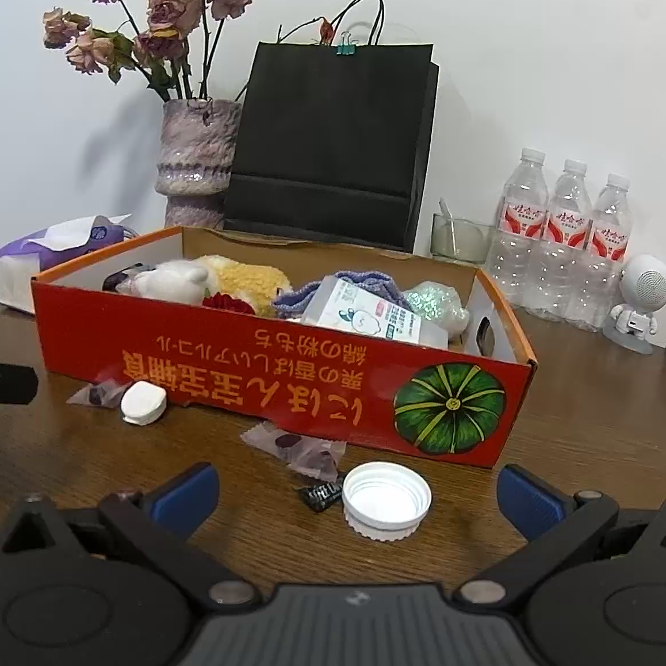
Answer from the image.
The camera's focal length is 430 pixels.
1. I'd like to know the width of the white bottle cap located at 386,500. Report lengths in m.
About 0.040 m across.
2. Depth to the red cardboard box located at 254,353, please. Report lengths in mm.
About 224 mm.
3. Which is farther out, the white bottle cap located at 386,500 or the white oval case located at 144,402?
The white oval case is more distant.
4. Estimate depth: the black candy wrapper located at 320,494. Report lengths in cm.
Around 19.4 cm.
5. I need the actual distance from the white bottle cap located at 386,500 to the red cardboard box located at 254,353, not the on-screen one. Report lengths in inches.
I'd say 4.0 in.
